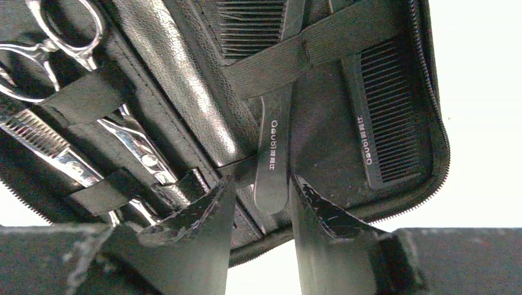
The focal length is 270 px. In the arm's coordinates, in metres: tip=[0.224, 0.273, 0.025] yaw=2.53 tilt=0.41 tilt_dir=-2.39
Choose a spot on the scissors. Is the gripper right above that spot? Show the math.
Scissors: pixel (131, 134)
Where the gripper would land: (262, 178)
Gap right in the picture ≈ -0.066 m
Gap up in the picture ≈ 0.030 m
Picture right, in the arm's axes = (cos(yaw), sin(yaw)) = (cos(2.53), sin(2.53)) = (-0.819, 0.574)
Picture up, in the arm's axes = (-sin(yaw), cos(yaw)) = (-0.574, -0.819)
Move = gap right × picture right + gap up × picture up = -0.066 × (-0.819, 0.574) + 0.030 × (-0.574, -0.819) = (0.037, -0.062) m
New position = tip + move = (0.224, 0.273) + (0.037, -0.062) = (0.261, 0.211) m
Distance to move = √(0.037² + (-0.062)²) = 0.072 m
Lined up (within 0.02 m)? 0.072 ≥ 0.02, so no
